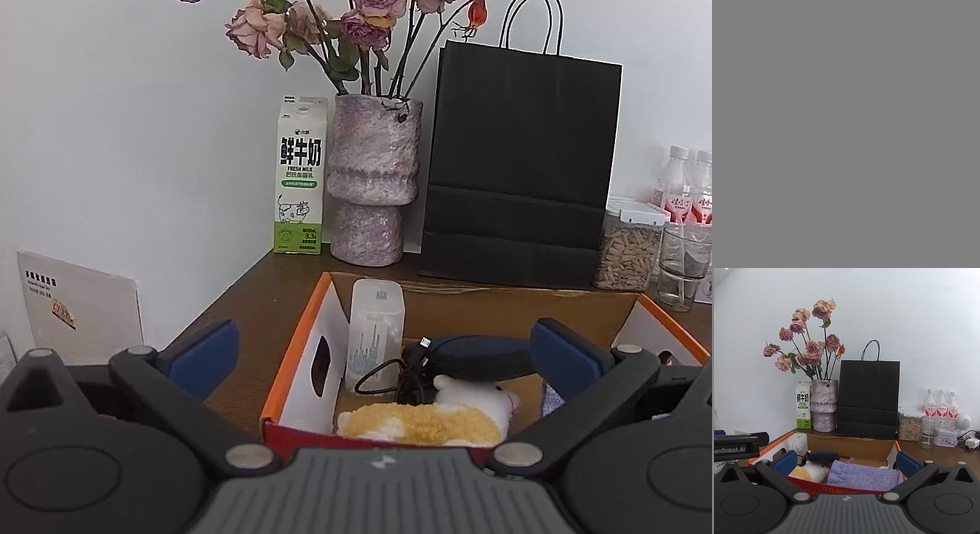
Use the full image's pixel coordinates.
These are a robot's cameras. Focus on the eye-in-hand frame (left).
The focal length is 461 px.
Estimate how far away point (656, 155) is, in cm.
67.9
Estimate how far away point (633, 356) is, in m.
0.09
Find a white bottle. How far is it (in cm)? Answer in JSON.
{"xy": [374, 333], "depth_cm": 34.0}
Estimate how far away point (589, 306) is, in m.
0.43
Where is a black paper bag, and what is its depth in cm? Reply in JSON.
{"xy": [521, 167], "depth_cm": 61.1}
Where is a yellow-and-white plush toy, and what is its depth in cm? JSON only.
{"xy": [426, 422], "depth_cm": 25.3}
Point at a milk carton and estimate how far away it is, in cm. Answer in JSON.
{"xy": [298, 176], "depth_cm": 66.4}
